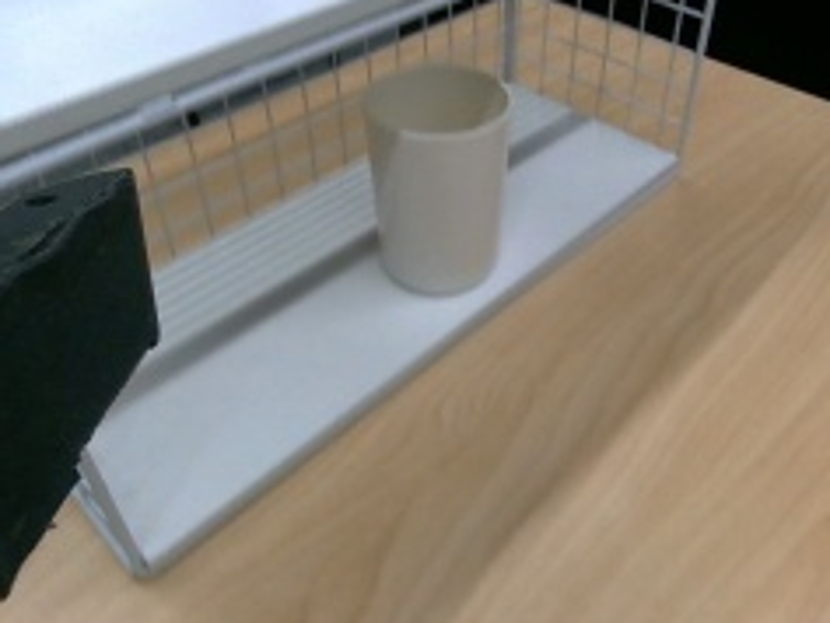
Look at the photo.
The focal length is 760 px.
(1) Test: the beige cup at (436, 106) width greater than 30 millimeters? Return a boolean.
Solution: True
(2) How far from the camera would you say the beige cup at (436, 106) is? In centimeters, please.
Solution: 39.9 centimeters.
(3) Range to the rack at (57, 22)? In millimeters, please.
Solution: 237 millimeters.
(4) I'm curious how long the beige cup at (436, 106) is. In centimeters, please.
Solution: 11.6 centimeters.
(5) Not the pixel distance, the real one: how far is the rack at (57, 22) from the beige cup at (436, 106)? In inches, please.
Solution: 7.8 inches.
